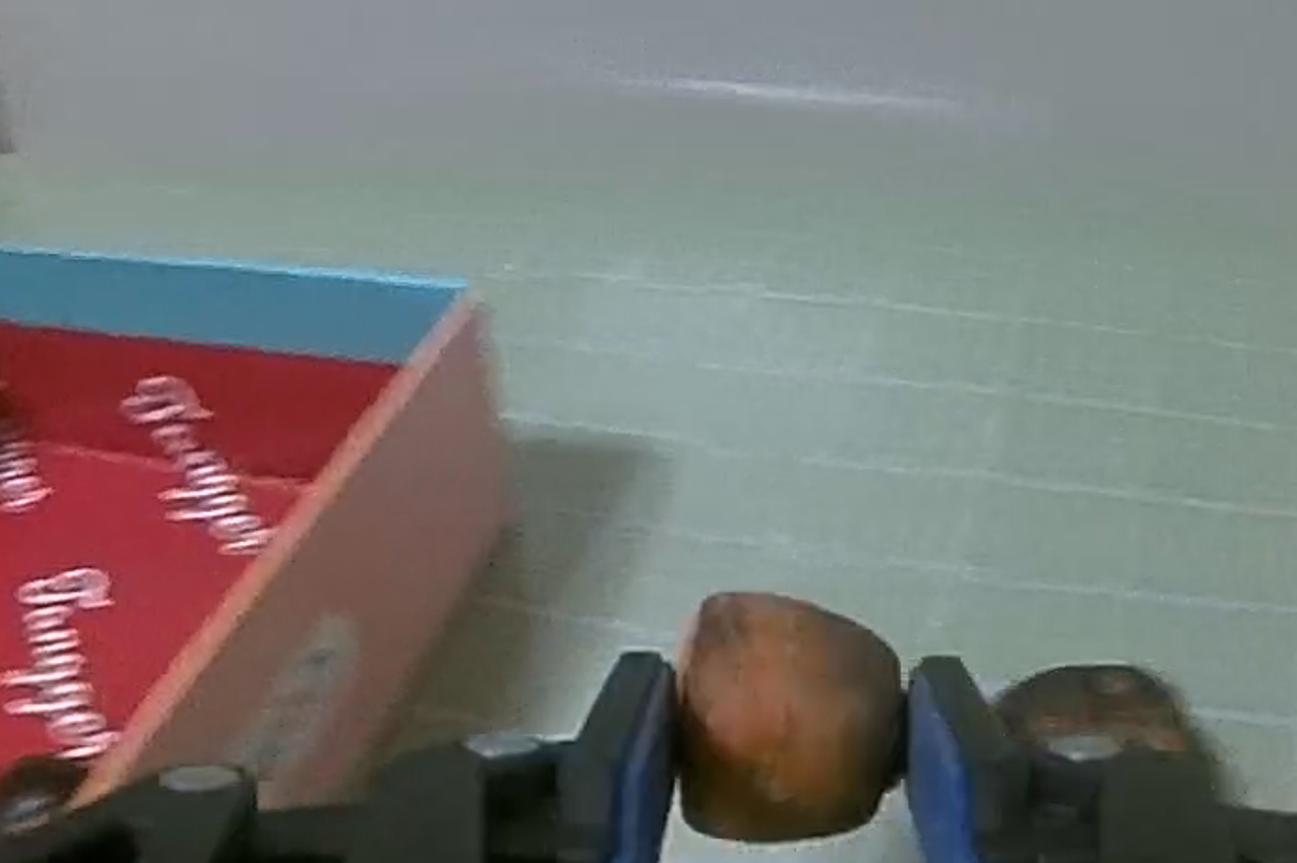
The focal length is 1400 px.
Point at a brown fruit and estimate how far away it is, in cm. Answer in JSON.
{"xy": [789, 688], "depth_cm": 12.7}
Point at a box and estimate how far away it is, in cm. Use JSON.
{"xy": [114, 510], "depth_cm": 30.1}
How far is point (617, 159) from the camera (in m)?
0.505
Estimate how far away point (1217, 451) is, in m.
0.318
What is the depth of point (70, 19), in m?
0.555
